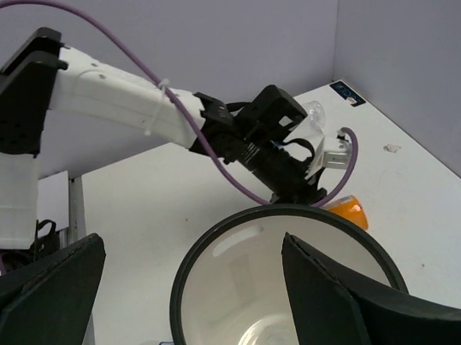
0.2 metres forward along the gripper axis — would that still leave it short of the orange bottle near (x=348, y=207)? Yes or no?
Yes.
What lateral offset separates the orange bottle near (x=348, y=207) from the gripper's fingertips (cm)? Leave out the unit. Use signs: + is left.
-22.1
